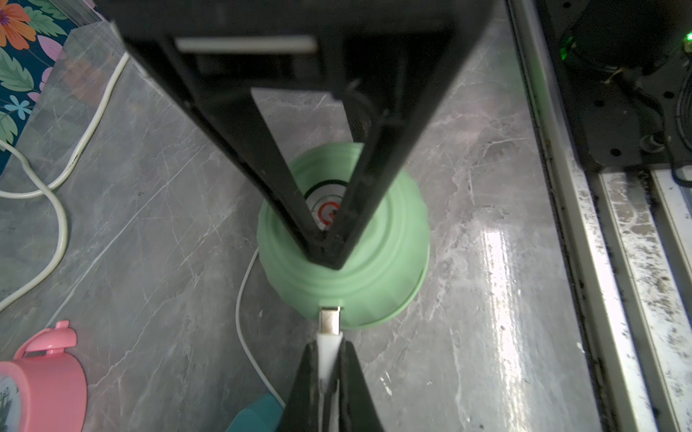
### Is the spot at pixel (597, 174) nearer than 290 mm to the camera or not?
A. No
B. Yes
B

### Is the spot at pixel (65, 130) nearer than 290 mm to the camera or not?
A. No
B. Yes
A

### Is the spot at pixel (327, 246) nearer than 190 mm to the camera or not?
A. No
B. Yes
B

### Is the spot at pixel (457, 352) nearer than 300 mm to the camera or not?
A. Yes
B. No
A

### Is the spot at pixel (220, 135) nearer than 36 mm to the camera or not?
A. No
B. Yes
A

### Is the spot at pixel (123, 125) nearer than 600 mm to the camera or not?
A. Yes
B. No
A

